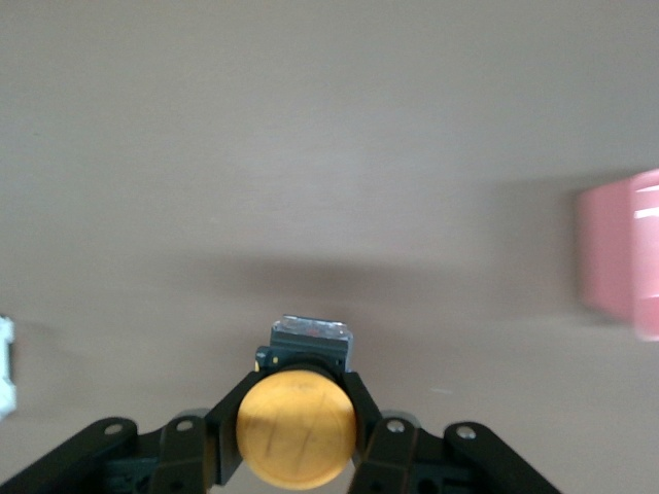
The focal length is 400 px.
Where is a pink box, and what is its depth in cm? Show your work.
Position in the image: (619, 211)
Edge pixels: (618, 181), (618, 318)
Apparent span = 318 − 181 = 137 px
Physical span ≈ 9.6 cm
Distance from the camera = focal length × physical span ÷ apparent span = 400 × 9.6 ÷ 137 = 28.0 cm
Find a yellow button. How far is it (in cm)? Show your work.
Position in the image: (296, 426)
Edge pixels: (237, 430), (355, 430)
Apparent span = 355 − 237 = 118 px
Physical span ≈ 3.7 cm
Distance from the camera = focal length × physical span ÷ apparent span = 400 × 3.7 ÷ 118 = 12.5 cm
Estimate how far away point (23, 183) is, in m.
0.314
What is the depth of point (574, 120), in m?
0.313
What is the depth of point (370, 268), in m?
0.321
